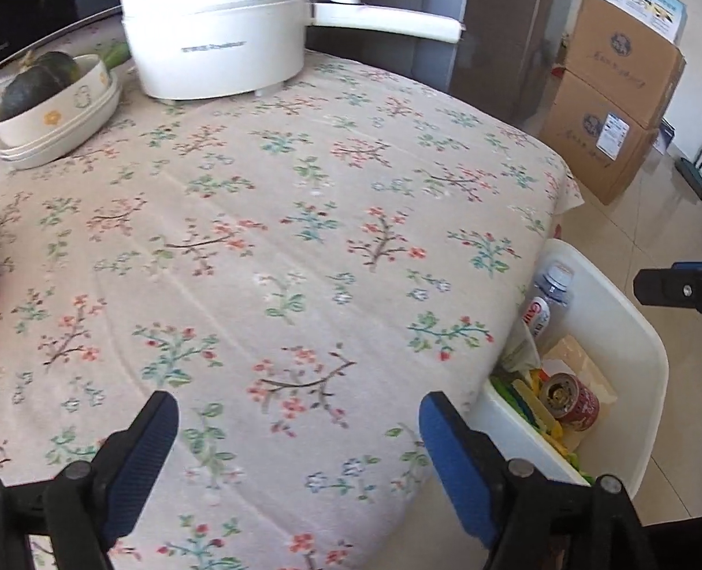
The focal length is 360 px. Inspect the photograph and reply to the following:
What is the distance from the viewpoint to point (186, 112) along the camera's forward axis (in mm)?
327

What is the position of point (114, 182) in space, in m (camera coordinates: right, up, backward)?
(-0.204, 0.095, -0.253)

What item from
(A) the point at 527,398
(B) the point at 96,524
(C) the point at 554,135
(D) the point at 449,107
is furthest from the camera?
(C) the point at 554,135

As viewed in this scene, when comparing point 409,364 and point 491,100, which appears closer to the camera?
point 409,364

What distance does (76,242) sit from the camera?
21.2cm

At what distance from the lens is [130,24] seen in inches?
9.89

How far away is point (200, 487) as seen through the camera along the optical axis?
0.447 ft

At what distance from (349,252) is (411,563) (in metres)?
0.42

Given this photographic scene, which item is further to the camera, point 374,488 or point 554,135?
point 554,135

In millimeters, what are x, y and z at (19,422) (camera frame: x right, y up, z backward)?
(-193, -81, -128)

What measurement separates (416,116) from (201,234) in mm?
269

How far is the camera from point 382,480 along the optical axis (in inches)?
5.90

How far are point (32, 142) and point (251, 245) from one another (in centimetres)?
28.1

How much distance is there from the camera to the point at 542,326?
34.5 cm

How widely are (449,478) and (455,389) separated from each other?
0.334ft

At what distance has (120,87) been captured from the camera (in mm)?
307

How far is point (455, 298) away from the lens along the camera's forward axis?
217 millimetres
